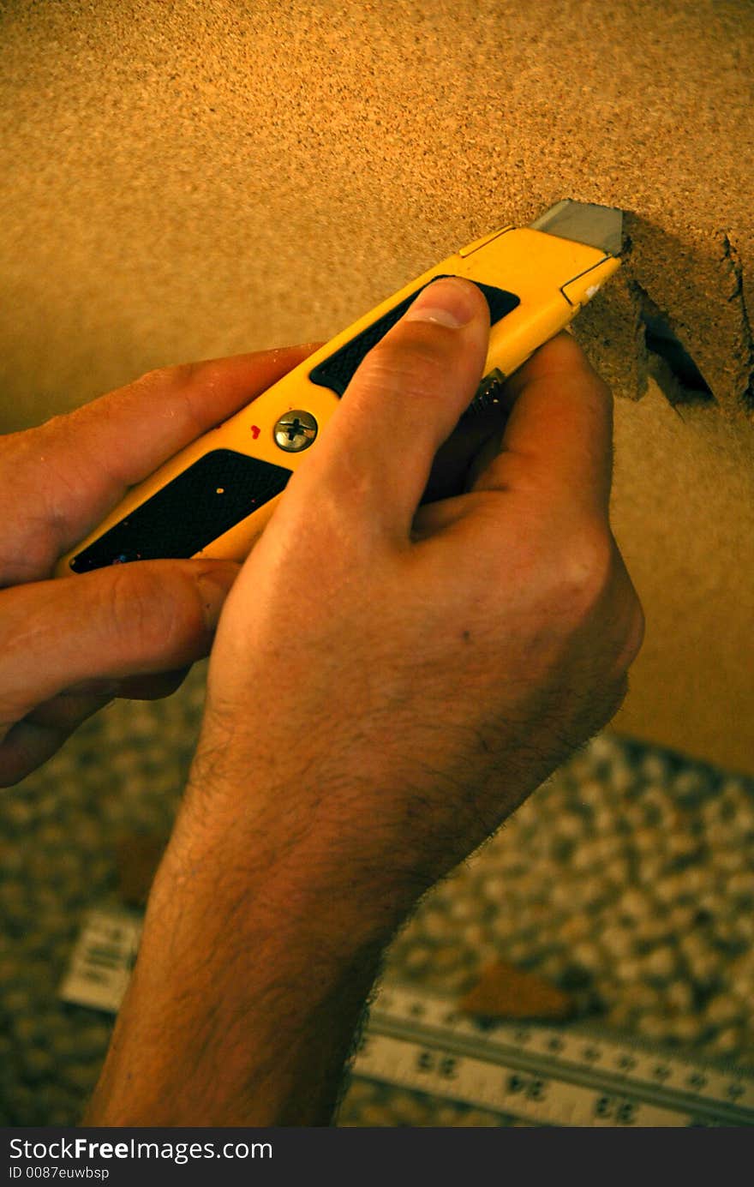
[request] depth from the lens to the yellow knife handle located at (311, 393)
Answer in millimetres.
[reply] approx. 374 millimetres
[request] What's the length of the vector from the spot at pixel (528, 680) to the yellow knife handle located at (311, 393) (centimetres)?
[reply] approx. 9 centimetres
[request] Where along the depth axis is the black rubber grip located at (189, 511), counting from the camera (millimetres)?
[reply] approx. 375 millimetres
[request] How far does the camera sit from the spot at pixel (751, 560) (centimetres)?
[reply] approx. 41 centimetres
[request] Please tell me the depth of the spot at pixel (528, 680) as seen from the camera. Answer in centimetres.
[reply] approx. 34 centimetres
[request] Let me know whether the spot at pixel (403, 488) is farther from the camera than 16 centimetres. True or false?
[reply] true
